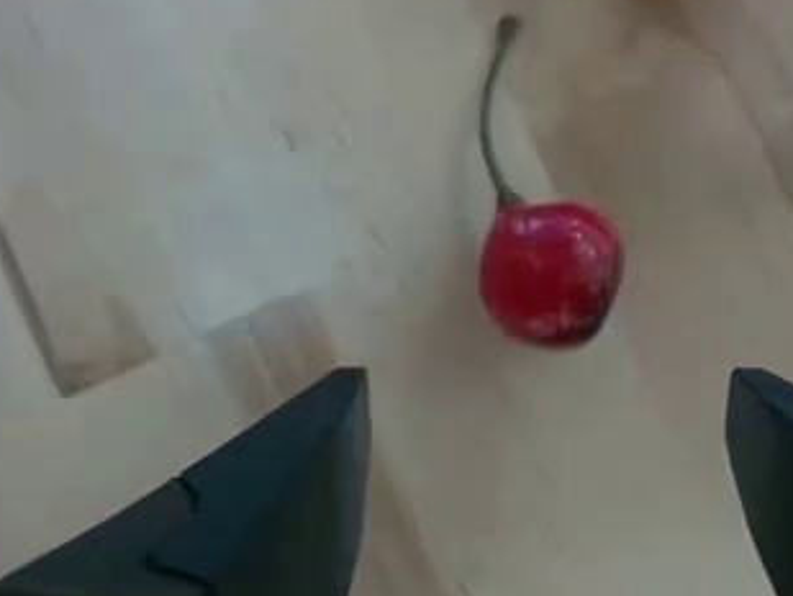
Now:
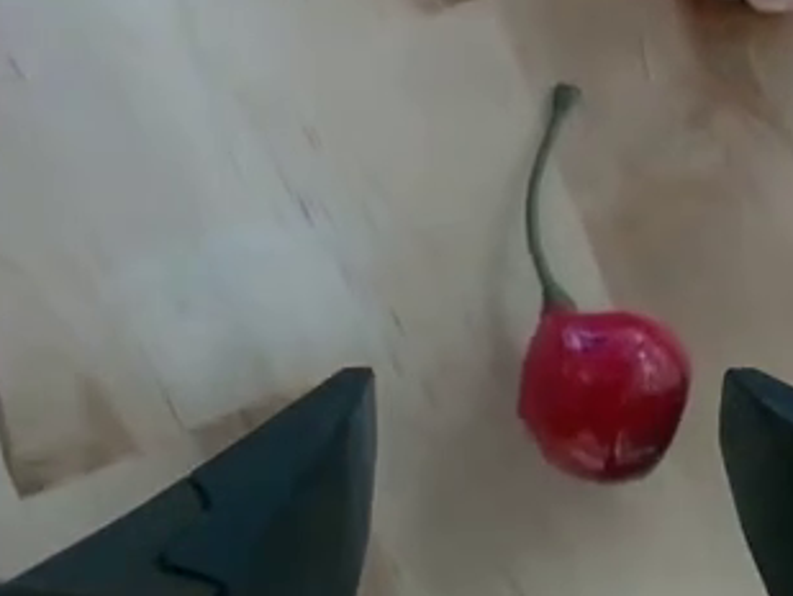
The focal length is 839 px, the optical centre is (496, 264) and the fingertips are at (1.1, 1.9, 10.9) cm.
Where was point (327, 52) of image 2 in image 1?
[299, 4]
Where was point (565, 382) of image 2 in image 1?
[517, 265]
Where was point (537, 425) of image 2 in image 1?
[495, 304]
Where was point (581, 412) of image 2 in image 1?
[531, 289]
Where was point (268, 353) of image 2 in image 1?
[264, 264]
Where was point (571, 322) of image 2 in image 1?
[519, 213]
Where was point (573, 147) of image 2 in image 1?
[518, 71]
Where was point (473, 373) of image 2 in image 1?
[441, 268]
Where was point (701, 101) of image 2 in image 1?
[629, 24]
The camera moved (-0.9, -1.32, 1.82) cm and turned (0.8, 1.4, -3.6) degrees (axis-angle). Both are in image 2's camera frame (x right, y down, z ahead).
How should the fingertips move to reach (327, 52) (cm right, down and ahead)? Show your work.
In image 1: (299, 4)
Lens distortion: small
With the camera's turn undone = (299, 4) rotated by (-0.8, -1.4, 3.6) degrees = (295, 3)
Parallax in y = 3 − 52 = -49 px
Pixels from centre = 3 − 264 = -261 px
Depth = (focal length × move down − pixels from centre × move ahead) / parallax = (839 × (-1.32) − (-261) × 1.82) / (-49) = (-1107.48 − (-475.02)) / (-49) = -632.46 / (-49) = 12.9 cm
Right of the camera = (x − centre x) × depth / focal length = (327 − 496) × 12.9 / 839 = -2.6 cm
Down from the camera = (y − centre y) × depth / focal length = (52 − 264) × 12.9 / 839 = -3.3 cm
Offset = (right, down, depth) − fingertips = (-2.6, -3.3, 12.9) − (1.1, 1.9, 10.9) = (-3.7, -5.2, 2.0) cm
Between the fingers? no
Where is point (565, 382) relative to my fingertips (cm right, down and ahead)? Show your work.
In image 1: (517, 265)
Lens distortion: small
With the camera's turn undone = (517, 265) rotated by (-0.8, -1.4, 3.6) degrees = (496, 277)
Parallax in y = 277 − 382 = -105 px
Pixels from centre = 277 − 264 = 13 px
Depth = (focal length × move down − pixels from centre × move ahead) / parallax = (839 × (-1.32) − 13 × 1.82) / (-105) = (-1107.48 − 23.66) / (-105) = -1131.14 / (-105) = 10.8 cm
Right of the camera = (x − centre x) × depth / focal length = (565 − 496) × 10.8 / 839 = 0.9 cm
Down from the camera = (y − centre y) × depth / focal length = (382 − 264) × 10.8 / 839 = 1.5 cm
Offset = (right, down, depth) − fingertips = (0.9, 1.5, 10.8) − (1.1, 1.9, 10.9) = (-0.2, -0.4, -0.1) cm
Between the fingers? yes
